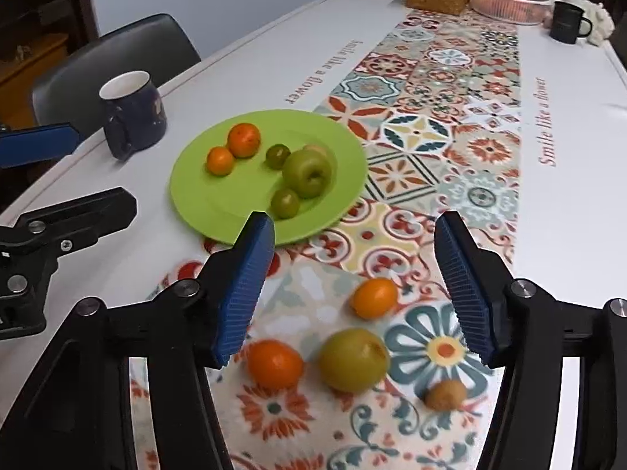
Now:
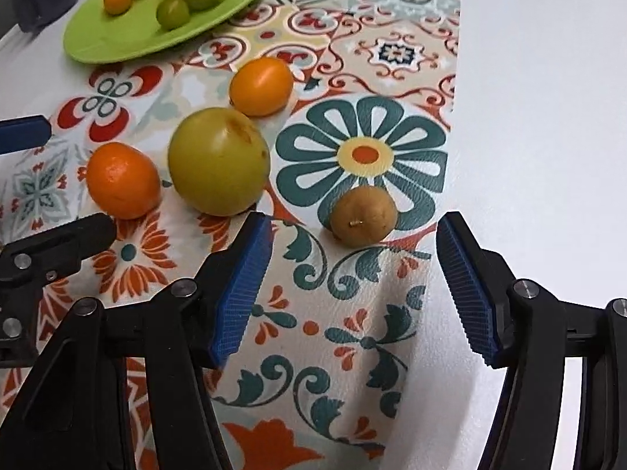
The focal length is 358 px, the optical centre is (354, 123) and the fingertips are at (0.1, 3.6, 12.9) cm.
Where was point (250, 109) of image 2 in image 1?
[368, 316]
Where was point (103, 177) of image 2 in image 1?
[268, 368]
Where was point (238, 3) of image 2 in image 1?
[344, 205]
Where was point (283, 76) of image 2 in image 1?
[392, 293]
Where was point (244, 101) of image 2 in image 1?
[365, 311]
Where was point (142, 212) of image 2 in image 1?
[289, 383]
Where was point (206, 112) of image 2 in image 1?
[351, 333]
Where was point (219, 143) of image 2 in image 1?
[362, 356]
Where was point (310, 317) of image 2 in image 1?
[407, 450]
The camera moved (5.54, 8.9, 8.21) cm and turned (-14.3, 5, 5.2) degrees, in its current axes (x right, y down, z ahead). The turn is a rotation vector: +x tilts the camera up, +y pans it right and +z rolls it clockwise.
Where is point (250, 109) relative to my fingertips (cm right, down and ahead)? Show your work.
Same point in image 1: (368, 316)
Lens distortion: too large to triangulate
Depth ≈ 19.0 cm
Right of the camera ≈ -5.7 cm
Down from the camera ≈ -0.7 cm
From the fingertips = (right, down, depth) - fingertips = (-5.7, -0.7, 19.0) - (0.1, 3.6, 12.9) = (-5.8, -4.3, 6.1) cm
Would the fingertips close on that exact spot? no
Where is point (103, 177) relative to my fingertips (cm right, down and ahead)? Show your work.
Same point in image 1: (268, 368)
Lens distortion: too large to triangulate
Depth ≈ 13.5 cm
Right of the camera ≈ -11.7 cm
Down from the camera ≈ 2.5 cm
From the fingertips = (right, down, depth) - fingertips = (-11.7, 2.5, 13.5) - (0.1, 3.6, 12.9) = (-11.8, -1.1, 0.6) cm
Would the fingertips close on that exact spot? no
